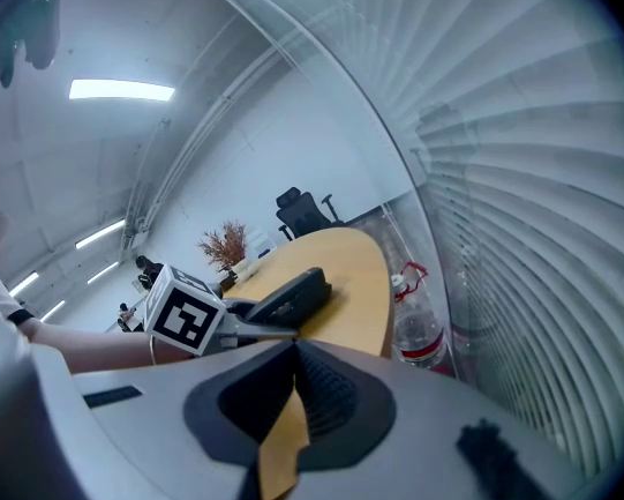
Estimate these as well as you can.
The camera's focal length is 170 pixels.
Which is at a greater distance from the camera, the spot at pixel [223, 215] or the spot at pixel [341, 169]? The spot at pixel [223, 215] is more distant.
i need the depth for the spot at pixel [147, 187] The spot at pixel [147, 187] sits about 9.9 feet away.
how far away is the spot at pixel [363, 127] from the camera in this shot That's 7.6 feet.
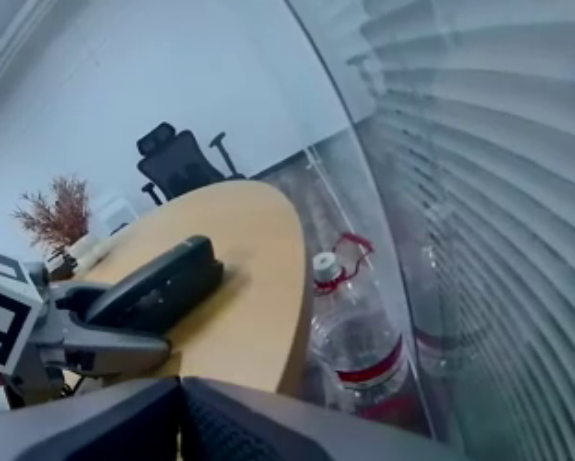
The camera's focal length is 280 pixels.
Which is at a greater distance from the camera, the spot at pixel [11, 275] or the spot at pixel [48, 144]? The spot at pixel [48, 144] is more distant.
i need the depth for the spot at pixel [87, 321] The spot at pixel [87, 321] sits about 0.6 feet away.
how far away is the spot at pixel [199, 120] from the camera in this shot That's 9.2 feet.
